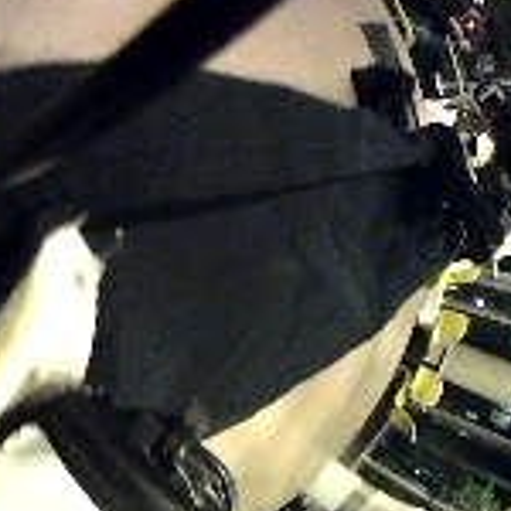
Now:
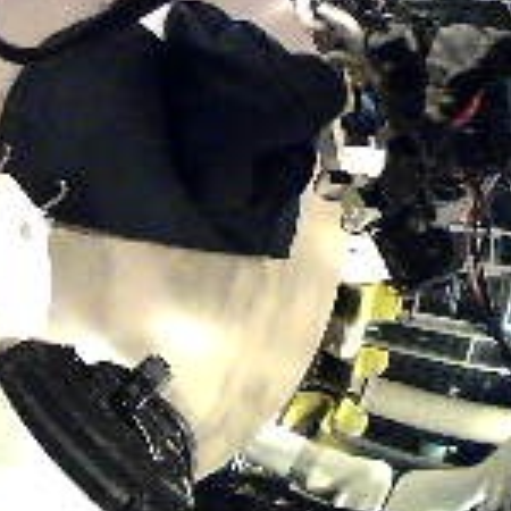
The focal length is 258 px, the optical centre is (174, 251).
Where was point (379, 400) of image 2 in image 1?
[457, 368]
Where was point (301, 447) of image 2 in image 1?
[351, 492]
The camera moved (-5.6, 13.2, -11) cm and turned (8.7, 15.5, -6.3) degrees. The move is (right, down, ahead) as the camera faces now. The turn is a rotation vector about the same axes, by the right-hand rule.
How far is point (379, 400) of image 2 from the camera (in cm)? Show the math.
In image 1: (457, 368)
Lens distortion: too large to triangulate
Depth by eye ≈ 266.1 cm
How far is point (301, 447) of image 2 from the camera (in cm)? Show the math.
In image 1: (351, 492)
Lens distortion: too large to triangulate
Depth by eye ≈ 39.8 cm
